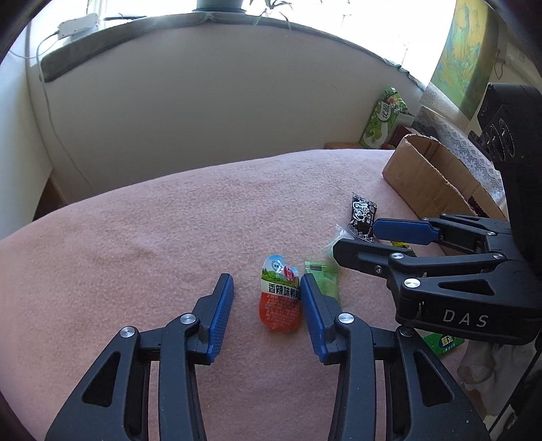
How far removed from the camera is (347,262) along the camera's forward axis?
124 millimetres

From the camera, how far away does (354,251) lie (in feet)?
0.39

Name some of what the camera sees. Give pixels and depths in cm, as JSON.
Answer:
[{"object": "green wrapper", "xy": [324, 278], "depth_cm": 13.5}, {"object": "round red-and-green sealed snack cup", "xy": [280, 299], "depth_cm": 10.8}, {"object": "pink-blanketed table", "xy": [142, 244], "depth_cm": 12.9}]

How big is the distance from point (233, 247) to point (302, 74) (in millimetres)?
600

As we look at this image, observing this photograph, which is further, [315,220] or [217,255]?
[315,220]

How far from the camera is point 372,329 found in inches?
2.75

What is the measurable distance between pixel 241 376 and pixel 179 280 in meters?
0.07

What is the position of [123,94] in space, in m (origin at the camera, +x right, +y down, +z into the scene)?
(-0.332, -0.301, 0.323)

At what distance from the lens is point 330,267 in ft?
0.47

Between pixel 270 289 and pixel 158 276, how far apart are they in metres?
0.07

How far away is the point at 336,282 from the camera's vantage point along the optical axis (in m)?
0.14

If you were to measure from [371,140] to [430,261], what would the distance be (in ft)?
3.01

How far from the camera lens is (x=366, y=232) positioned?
0.17 meters

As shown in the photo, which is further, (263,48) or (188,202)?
(263,48)

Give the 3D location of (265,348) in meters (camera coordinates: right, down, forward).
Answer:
(-0.001, 0.071, 0.104)

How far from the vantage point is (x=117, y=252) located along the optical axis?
12.0 cm

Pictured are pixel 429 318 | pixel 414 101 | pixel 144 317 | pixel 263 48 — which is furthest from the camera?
pixel 414 101

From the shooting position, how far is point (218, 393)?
0.08 metres
